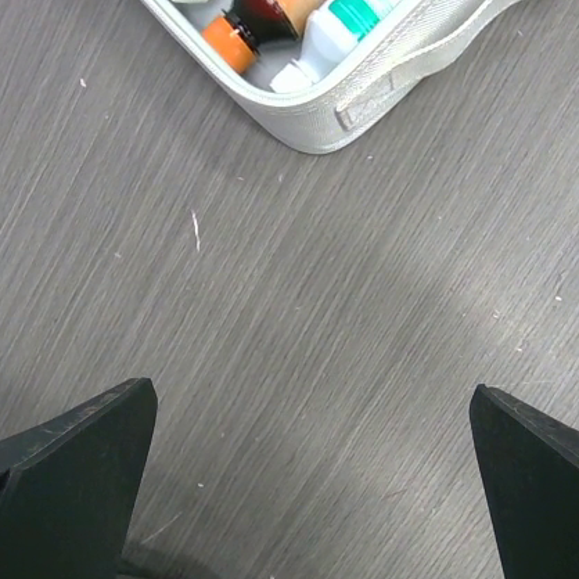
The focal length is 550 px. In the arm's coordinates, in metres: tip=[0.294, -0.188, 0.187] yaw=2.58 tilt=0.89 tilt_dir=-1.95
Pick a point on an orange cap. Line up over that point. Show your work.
Orange cap: pixel (222, 33)
Going straight down, the gripper lands at: (378, 357)
Error right in the picture: about -0.077 m
Error up in the picture: about 0.170 m
Picture right, in the arm's axes = (cos(yaw), sin(yaw)) = (cos(2.58), sin(2.58)) = (-0.846, 0.533)
Picture up, in the arm's axes = (-sin(yaw), cos(yaw)) = (-0.533, -0.846)
Move = error right * picture right + error up * picture up = -0.077 * (-0.846, 0.533) + 0.170 * (-0.533, -0.846) = (-0.025, -0.185) m
Goal = tip + move = (0.294, -0.188) + (-0.025, -0.185) = (0.269, -0.373) m
Length of the move = sqrt((-0.025)^2 + (-0.185)^2) = 0.187 m
Lined up before the move (within 0.02 m)? 0.187 >= 0.02, so no
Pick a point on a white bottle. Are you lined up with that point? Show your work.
White bottle: pixel (344, 20)
Going straight down, the gripper lands at: (378, 357)
Error right in the picture: about -0.012 m
Error up in the picture: about 0.166 m
Picture right, in the arm's axes = (cos(yaw), sin(yaw)) = (cos(2.58), sin(2.58)) = (-0.846, 0.533)
Picture up, in the arm's axes = (-sin(yaw), cos(yaw)) = (-0.533, -0.846)
Move = error right * picture right + error up * picture up = -0.012 * (-0.846, 0.533) + 0.166 * (-0.533, -0.846) = (-0.078, -0.147) m
Goal = tip + move = (0.294, -0.188) + (-0.078, -0.147) = (0.216, -0.335) m
Length of the move = sqrt((-0.078)^2 + (-0.147)^2) = 0.166 m
Lined up (within 0.02 m)? 0.166 >= 0.02, so no
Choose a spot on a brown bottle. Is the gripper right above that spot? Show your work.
Brown bottle: pixel (258, 20)
Going straight down, the gripper lands at: (378, 357)
Error right in the picture: about -0.059 m
Error up in the picture: about 0.177 m
Picture right, in the arm's axes = (cos(yaw), sin(yaw)) = (cos(2.58), sin(2.58)) = (-0.846, 0.533)
Picture up, in the arm's axes = (-sin(yaw), cos(yaw)) = (-0.533, -0.846)
Move = error right * picture right + error up * picture up = -0.059 * (-0.846, 0.533) + 0.177 * (-0.533, -0.846) = (-0.044, -0.181) m
Goal = tip + move = (0.294, -0.188) + (-0.044, -0.181) = (0.250, -0.369) m
Length of the move = sqrt((-0.044)^2 + (-0.181)^2) = 0.186 m
Lined up (within 0.02 m)? 0.186 >= 0.02, so no
